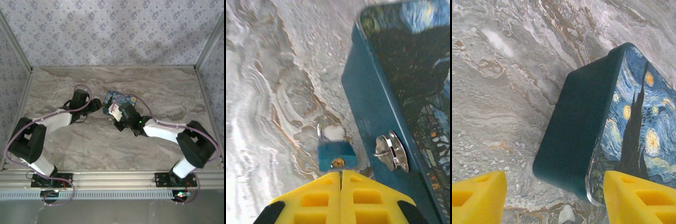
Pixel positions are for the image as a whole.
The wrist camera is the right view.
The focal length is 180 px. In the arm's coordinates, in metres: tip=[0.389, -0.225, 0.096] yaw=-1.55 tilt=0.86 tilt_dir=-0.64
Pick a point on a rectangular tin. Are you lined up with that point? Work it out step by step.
Rectangular tin: at (580, 121)
Going straight down, the gripper lands at: (502, 168)
Offset right in the picture ≈ 0.039 m
Offset up in the picture ≈ 0.036 m
Picture right, in the arm's axes = (cos(yaw), sin(yaw)) = (cos(-1.55), sin(-1.55)) = (0.021, -1.000)
Picture up, in the arm's axes = (-sin(yaw), cos(yaw)) = (1.000, 0.021)
Move = offset right × picture right + offset up × picture up = 0.039 × (0.021, -1.000) + 0.036 × (1.000, 0.021) = (0.037, -0.038) m
Target = tip + move = (0.389, -0.225) + (0.037, -0.038) = (0.426, -0.263) m
Length of the move = √(0.037² + (-0.038)²) = 0.053 m
Lined up (within 0.02 m)? 0.053 ≥ 0.02, so no
